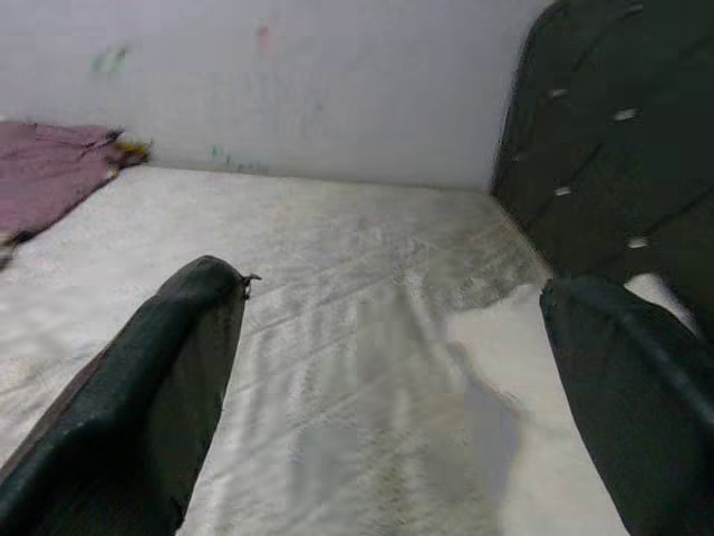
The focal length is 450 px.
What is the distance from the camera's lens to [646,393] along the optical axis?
6.9cm

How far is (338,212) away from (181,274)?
111.5cm

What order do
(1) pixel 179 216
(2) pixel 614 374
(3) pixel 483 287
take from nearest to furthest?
(2) pixel 614 374 < (3) pixel 483 287 < (1) pixel 179 216

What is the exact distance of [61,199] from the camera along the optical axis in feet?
3.563

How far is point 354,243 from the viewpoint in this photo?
104.9 cm

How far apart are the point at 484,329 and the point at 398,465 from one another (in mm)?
212

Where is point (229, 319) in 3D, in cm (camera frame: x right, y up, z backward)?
(-2.6, -1.1, -9.2)

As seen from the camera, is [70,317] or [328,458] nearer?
[328,458]

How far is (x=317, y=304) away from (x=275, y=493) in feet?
1.219

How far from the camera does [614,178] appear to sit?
805 millimetres

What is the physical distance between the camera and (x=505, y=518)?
430 millimetres

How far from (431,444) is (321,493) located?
6.14 inches

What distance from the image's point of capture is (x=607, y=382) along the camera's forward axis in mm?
79

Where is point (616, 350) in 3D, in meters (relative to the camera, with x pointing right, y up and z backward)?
(0.043, -0.014, -0.076)

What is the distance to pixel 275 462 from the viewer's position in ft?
1.776

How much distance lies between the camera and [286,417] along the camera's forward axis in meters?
0.602

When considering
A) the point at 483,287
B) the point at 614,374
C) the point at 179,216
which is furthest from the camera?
the point at 179,216

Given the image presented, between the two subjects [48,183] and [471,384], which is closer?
[471,384]

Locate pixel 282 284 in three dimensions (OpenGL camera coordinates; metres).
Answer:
(-0.142, -0.036, -0.879)

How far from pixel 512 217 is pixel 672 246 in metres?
0.562

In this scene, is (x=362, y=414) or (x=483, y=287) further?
(x=483, y=287)

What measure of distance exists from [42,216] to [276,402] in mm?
762

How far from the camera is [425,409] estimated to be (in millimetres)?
639
